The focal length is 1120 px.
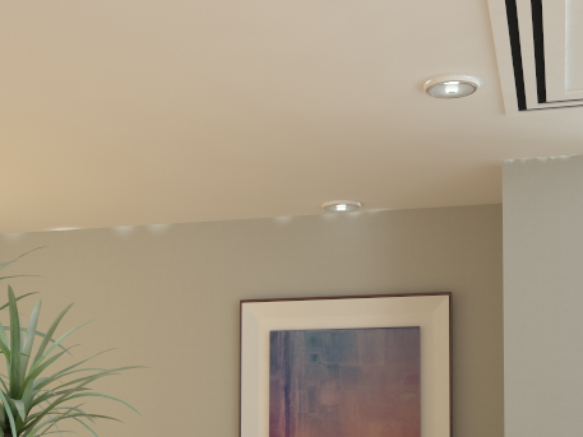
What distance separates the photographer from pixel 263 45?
4350 mm

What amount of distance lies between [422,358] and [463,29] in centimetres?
287

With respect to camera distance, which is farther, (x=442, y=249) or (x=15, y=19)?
(x=442, y=249)

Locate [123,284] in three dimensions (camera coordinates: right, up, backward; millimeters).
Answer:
(-1089, -424, -7259)

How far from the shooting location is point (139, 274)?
23.8 feet

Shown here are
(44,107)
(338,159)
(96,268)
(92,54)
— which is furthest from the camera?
(96,268)

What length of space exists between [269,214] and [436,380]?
1449mm

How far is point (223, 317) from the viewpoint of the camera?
23.1ft

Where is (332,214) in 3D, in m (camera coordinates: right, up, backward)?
(0.25, 0.02, -7.03)

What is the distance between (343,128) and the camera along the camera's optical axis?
5354 millimetres

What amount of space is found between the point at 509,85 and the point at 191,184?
2119 mm

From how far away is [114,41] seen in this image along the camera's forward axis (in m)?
4.29

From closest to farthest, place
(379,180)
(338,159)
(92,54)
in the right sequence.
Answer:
(92,54)
(338,159)
(379,180)

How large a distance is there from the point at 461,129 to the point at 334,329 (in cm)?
186

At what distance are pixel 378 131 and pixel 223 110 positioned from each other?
78 centimetres

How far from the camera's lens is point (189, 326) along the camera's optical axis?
7090 millimetres

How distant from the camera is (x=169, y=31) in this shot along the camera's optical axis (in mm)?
4201

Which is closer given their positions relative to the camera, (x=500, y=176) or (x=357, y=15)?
(x=357, y=15)

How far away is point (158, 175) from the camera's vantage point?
612cm

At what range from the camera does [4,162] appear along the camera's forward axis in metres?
5.85

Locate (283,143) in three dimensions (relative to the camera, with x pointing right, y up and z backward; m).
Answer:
(-0.04, 0.36, -5.58)

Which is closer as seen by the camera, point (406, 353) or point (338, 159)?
point (338, 159)

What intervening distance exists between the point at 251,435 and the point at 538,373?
196 centimetres
